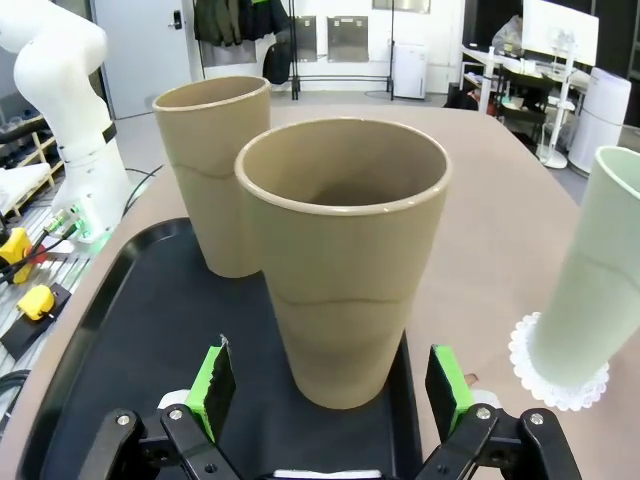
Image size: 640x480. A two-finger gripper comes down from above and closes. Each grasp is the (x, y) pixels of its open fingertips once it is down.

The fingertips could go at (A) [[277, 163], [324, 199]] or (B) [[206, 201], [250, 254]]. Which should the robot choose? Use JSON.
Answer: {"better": "A", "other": "finger_hits_object"}

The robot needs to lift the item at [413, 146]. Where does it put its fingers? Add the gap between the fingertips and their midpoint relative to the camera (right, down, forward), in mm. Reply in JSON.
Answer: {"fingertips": [[230, 249], [453, 245]], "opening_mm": 90, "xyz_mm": [9, -2, 141]}

